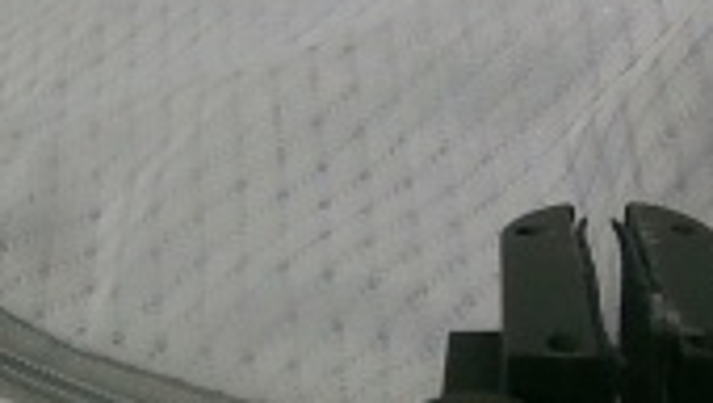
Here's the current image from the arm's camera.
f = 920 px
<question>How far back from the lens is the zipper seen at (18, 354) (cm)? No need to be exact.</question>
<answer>14</answer>
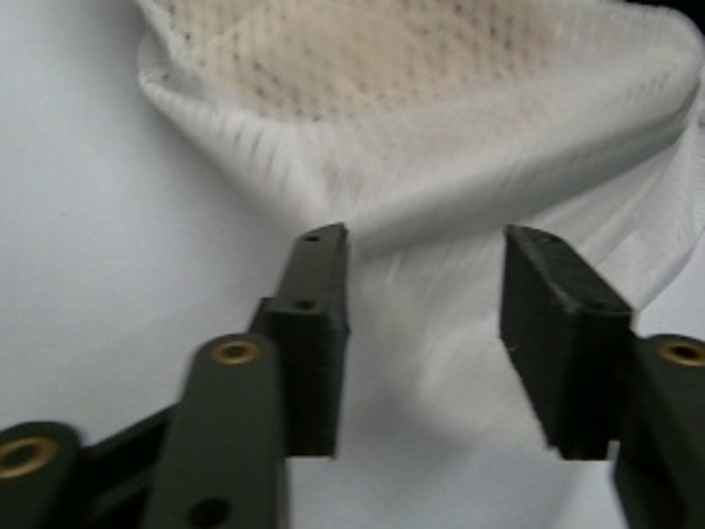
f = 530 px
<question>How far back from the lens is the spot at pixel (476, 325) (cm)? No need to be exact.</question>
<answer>17</answer>
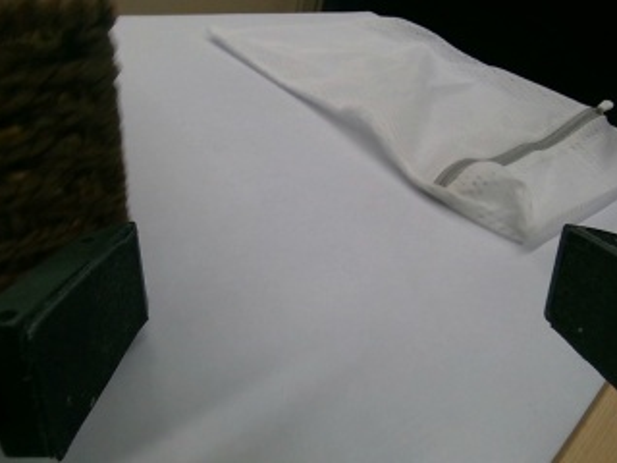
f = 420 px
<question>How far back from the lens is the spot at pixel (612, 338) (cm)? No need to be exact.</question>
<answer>8</answer>
